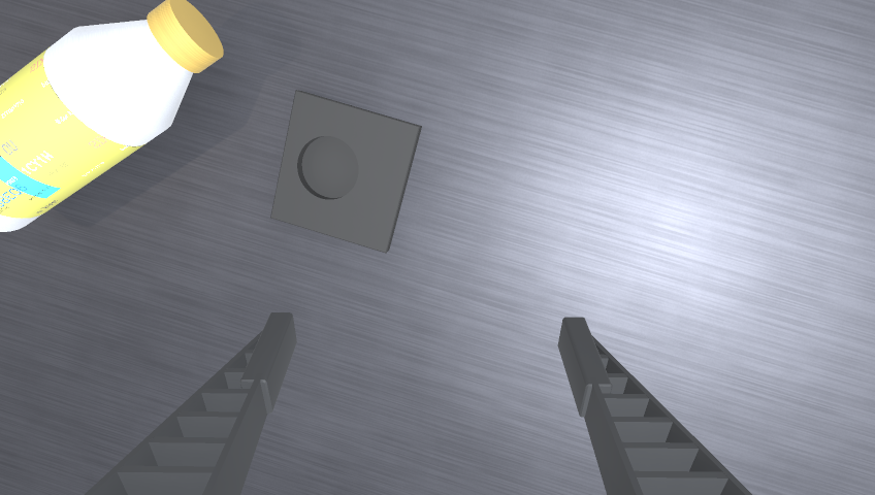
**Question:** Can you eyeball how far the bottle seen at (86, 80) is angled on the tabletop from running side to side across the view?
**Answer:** 30 deg

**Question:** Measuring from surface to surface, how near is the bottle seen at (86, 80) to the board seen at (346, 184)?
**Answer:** 35 mm

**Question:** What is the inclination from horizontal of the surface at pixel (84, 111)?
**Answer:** 25 deg

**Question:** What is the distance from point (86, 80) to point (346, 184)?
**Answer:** 117 mm

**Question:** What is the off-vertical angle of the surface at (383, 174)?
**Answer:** 90 deg

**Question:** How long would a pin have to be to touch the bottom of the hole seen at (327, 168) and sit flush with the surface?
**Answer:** 6 mm

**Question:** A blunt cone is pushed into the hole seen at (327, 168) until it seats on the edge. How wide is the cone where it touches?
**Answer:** 32 mm

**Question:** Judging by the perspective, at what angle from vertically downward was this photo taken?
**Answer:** 15 deg

